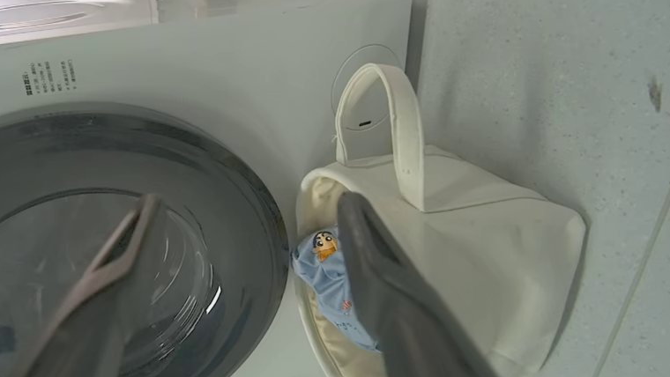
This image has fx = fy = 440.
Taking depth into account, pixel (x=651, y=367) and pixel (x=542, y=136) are 9.1 inches apart.
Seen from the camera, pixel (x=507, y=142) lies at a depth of 21.1 inches.
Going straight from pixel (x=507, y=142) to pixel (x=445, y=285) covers 8.3 inches.
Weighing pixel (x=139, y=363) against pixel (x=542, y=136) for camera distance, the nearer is pixel (x=542, y=136).
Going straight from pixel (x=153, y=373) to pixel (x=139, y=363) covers 0.9 inches.
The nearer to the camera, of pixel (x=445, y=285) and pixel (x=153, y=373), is pixel (x=445, y=285).
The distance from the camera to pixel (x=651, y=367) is 18.1 inches.
